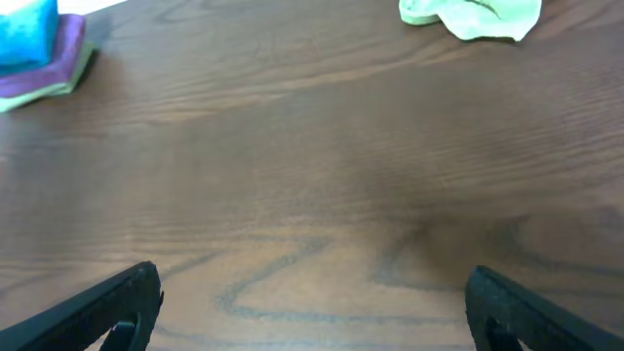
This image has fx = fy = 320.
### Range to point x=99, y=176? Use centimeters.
39

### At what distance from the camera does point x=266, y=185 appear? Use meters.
0.32

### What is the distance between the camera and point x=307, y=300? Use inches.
10

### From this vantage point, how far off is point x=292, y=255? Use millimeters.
280

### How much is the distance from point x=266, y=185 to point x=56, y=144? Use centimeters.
35

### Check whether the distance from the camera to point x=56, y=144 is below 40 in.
yes

